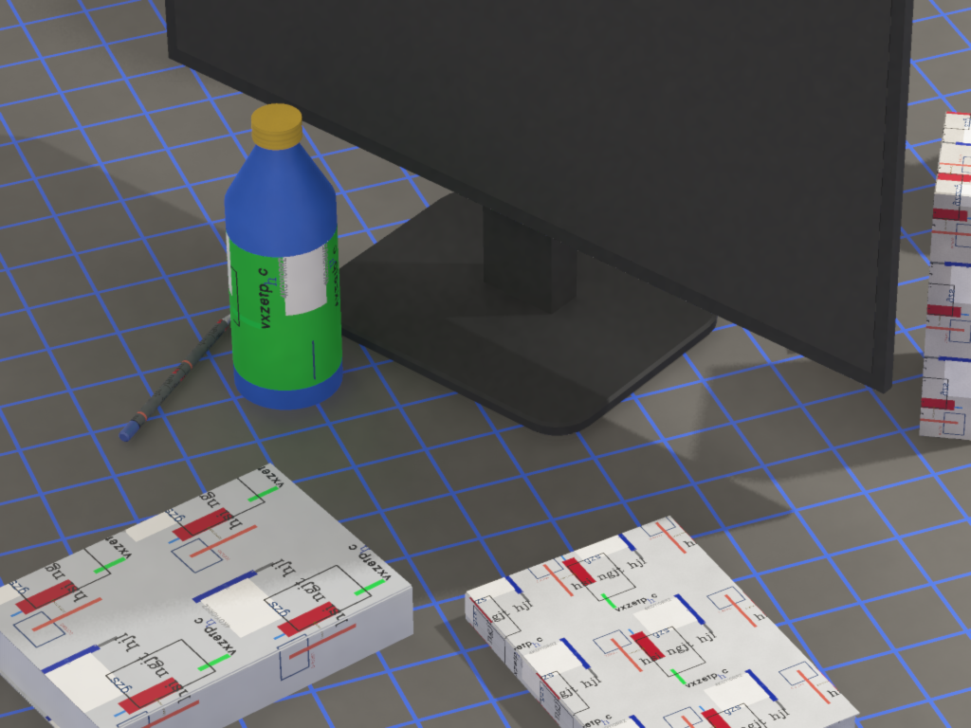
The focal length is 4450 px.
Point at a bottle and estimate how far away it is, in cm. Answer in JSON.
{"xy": [283, 269], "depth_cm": 265.2}
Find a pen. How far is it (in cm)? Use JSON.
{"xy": [174, 379], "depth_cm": 273.0}
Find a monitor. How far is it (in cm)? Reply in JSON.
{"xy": [599, 178], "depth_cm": 266.7}
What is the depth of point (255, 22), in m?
2.81
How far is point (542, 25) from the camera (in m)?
2.63
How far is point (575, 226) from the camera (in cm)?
270.3
